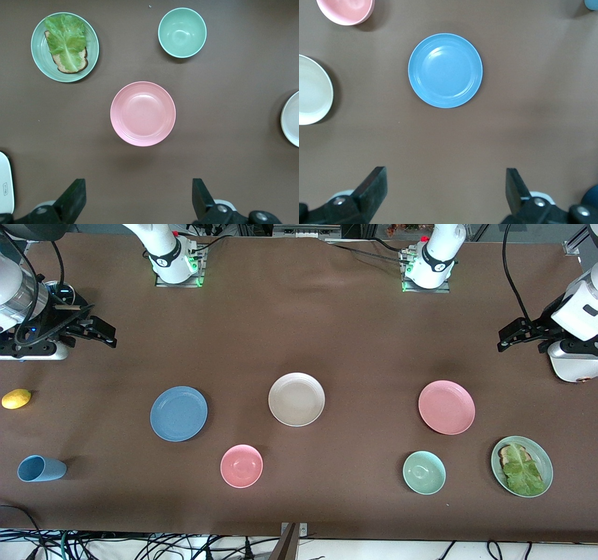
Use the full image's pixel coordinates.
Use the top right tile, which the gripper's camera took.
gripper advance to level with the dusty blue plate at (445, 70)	410 millimeters
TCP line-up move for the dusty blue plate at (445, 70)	left: 29 millimeters, then up: 91 millimeters
